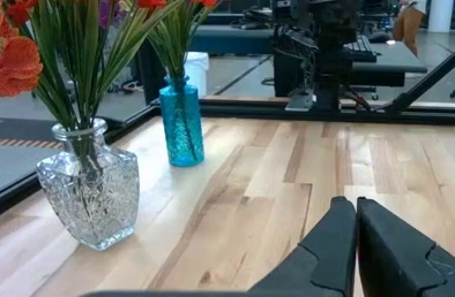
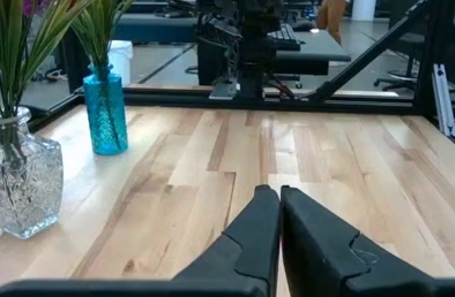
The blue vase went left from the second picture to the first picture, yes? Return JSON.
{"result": "no"}
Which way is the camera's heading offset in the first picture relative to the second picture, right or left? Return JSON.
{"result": "left"}
